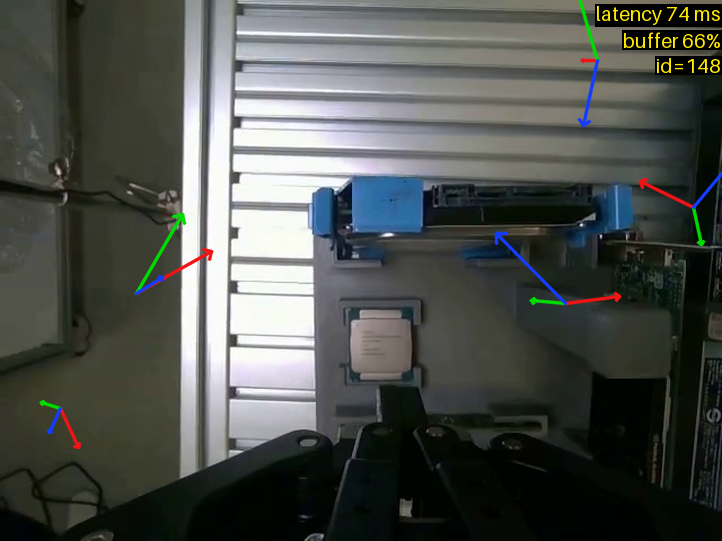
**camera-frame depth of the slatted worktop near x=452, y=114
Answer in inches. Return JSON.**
{"estimate_in": 12.5}

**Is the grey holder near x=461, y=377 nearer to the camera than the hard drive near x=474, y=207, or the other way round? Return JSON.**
{"estimate": "hard drive"}

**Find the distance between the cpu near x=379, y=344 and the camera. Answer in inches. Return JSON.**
{"estimate_in": 12.1}

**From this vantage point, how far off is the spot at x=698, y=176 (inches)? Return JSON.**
{"estimate_in": 11.7}

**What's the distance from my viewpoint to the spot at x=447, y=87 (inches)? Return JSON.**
{"estimate_in": 12.5}

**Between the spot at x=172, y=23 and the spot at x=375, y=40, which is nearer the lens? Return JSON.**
{"estimate": "spot at x=375, y=40"}

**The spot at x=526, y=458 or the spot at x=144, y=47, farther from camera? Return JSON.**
{"estimate": "spot at x=144, y=47"}

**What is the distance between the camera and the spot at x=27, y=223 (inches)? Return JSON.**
{"estimate_in": 40.0}

